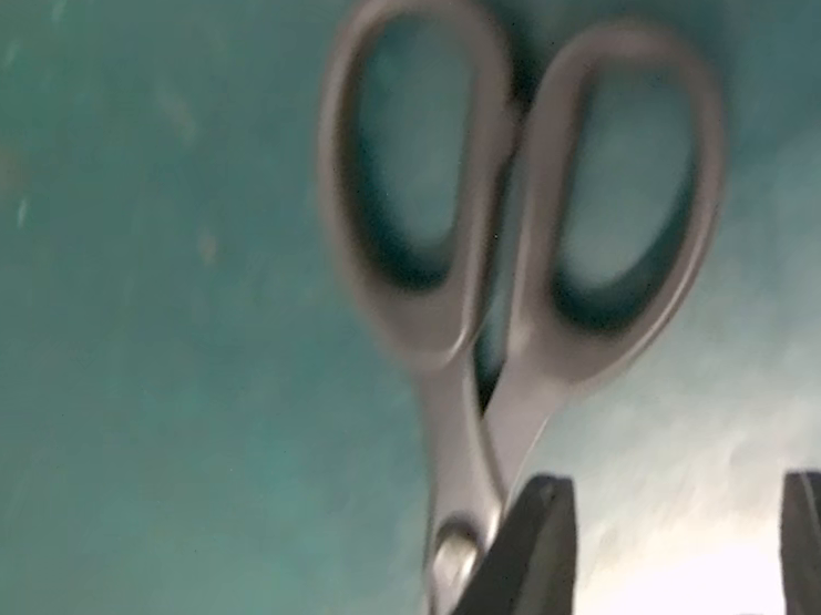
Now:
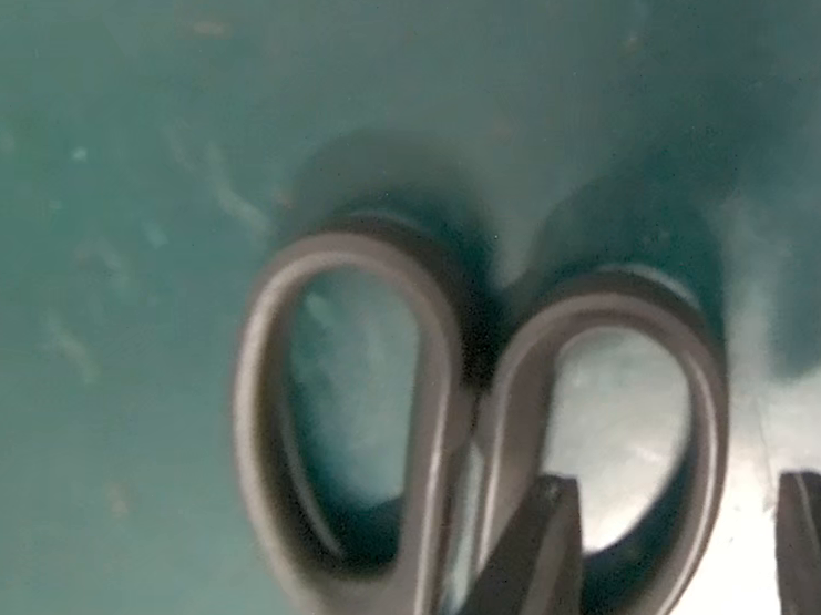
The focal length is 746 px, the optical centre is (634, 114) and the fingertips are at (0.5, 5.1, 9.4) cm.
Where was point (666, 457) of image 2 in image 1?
[678, 186]
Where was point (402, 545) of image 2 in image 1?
[454, 261]
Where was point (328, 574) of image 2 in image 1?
[392, 291]
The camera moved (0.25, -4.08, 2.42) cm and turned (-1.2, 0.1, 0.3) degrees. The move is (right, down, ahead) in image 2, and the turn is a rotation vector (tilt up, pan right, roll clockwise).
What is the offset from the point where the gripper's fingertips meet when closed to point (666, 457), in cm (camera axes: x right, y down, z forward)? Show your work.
Same point in image 1: (678, 186)
Lens distortion: small
Corrected for the turn = (678, 186) rotated by (1.2, -0.1, -0.3) degrees = (677, 170)
Disparity in y = 170 - 457 = -287 px
Pixels from centre = 170 - 114 = 56 px
Depth = (focal length * move down - pixels from centre * move ahead) / disparity = (746 * (-4.08) - 56 * 2.42) / (-287) = (-3043.68 - 135.52) / (-287) = -3179.2 / (-287) = 11.1 cm
Right of the camera ~ 0.5 cm
Down from the camera ~ 4.8 cm
Offset = (right, down, depth) - fingertips = (0.5, 4.8, 11.1) - (0.5, 5.1, 9.4) = (0.0, -0.3, 1.7) cm
Between the fingers? no
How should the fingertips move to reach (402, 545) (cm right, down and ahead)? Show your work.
Same point in image 1: (454, 261)
Lens distortion: small
Corrected for the turn = (454, 261) rotated by (1.2, -0.1, -0.3) degrees = (454, 246)
Disparity in y = 246 - 545 = -299 px
Pixels from centre = 246 - 114 = 132 px
Depth = (focal length * move down - pixels from centre * move ahead) / disparity = (746 * (-4.08) - 132 * 2.42) / (-299) = (-3043.68 - 319.44) / (-299) = -3363.12 / (-299) = 11.2 cm
Right of the camera ~ -3.5 cm
Down from the camera ~ 6.0 cm
Offset = (right, down, depth) - fingertips = (-3.5, 6.0, 11.2) - (0.5, 5.1, 9.4) = (-4.0, 0.9, 1.8) cm
Between the fingers? maybe
